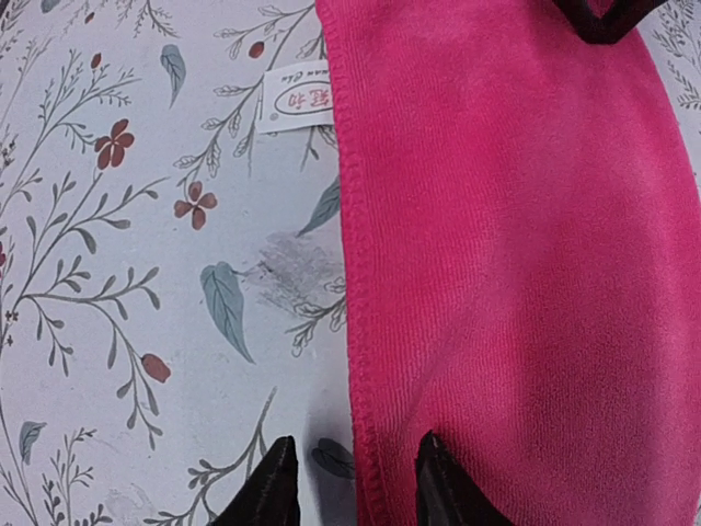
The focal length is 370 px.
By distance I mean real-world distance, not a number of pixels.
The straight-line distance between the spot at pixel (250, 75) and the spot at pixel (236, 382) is 10.4 cm.
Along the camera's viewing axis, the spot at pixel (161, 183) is 11.4 cm out.
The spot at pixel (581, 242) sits 10.3 cm from the camera.
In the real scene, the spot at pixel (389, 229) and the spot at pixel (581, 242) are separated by 6.2 cm, point to point.
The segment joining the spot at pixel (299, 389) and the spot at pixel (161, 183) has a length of 8.1 cm.
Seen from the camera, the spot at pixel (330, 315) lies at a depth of 10.8 cm.
